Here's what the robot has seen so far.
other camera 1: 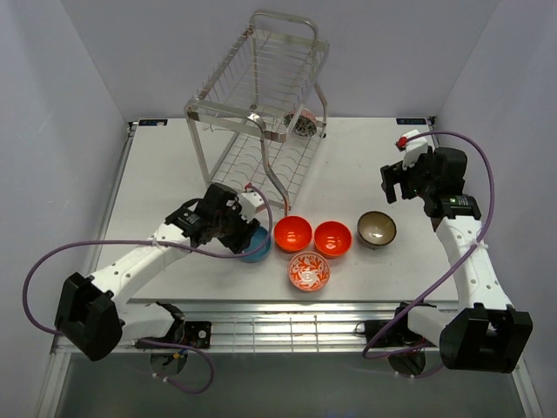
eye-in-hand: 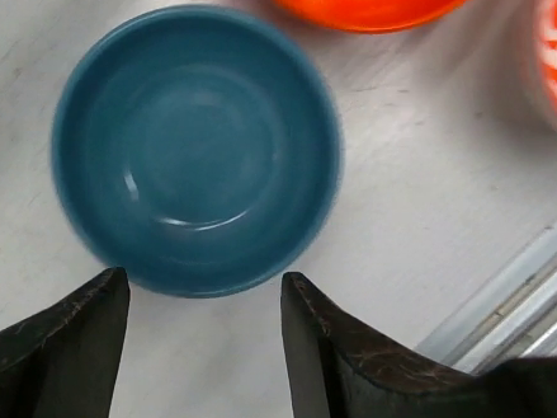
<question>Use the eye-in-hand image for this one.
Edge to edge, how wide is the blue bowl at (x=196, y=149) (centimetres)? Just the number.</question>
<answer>11.6</answer>
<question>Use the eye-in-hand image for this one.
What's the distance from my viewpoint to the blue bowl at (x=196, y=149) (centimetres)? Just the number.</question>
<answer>23.6</answer>
